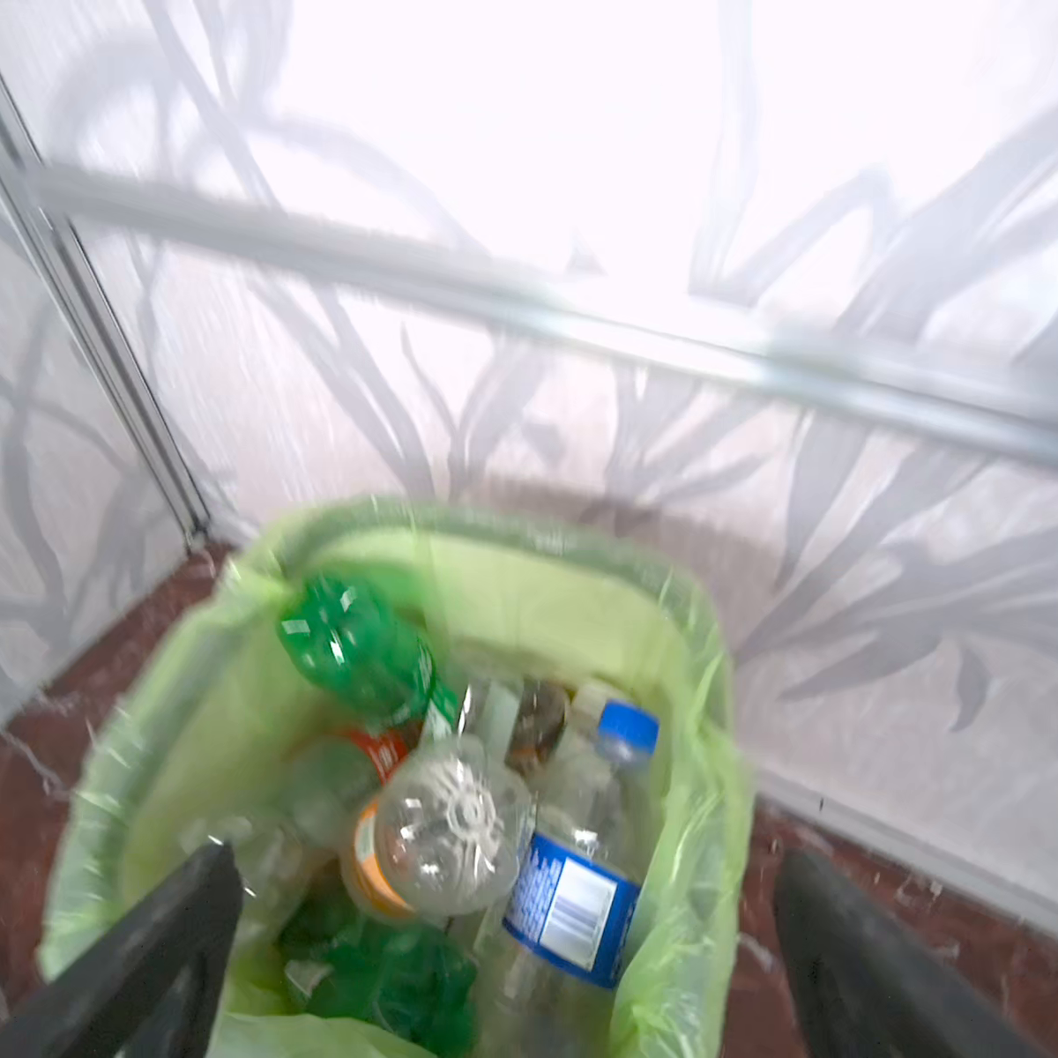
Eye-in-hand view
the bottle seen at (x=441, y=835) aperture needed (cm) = 9
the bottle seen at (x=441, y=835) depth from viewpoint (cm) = 26
